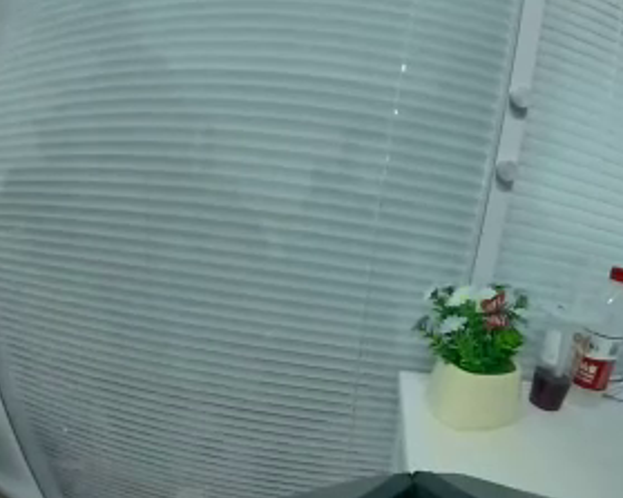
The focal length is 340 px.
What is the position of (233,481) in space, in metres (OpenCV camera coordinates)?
(-0.189, 0.464, 0.620)

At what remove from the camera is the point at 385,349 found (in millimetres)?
513

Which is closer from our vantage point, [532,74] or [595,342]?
[595,342]

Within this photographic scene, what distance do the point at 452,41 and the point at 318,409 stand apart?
0.63 metres

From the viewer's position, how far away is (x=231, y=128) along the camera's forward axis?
0.52 metres

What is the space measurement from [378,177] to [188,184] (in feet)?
0.96

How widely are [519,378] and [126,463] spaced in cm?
84.4

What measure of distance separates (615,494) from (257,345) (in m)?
0.55

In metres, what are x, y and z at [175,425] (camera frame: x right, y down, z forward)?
(-0.286, 0.332, 0.627)

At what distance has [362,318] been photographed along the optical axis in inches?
20.30

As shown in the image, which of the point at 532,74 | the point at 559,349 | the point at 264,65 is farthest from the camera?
the point at 264,65

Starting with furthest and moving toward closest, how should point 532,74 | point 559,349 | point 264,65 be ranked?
point 264,65 → point 532,74 → point 559,349

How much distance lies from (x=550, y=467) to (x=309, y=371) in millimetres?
392

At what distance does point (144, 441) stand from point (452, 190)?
772 millimetres

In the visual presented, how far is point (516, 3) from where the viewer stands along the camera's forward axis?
397mm

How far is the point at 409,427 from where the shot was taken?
0.35m

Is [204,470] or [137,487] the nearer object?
[204,470]

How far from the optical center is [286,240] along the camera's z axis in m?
0.53

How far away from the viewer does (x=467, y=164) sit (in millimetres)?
452

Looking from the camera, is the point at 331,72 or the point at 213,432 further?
the point at 213,432

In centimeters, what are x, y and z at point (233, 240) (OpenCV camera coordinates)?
(-12.1, -1.5, 54.5)

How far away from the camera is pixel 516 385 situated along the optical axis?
34.3 cm

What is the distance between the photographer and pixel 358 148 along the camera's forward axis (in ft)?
1.60
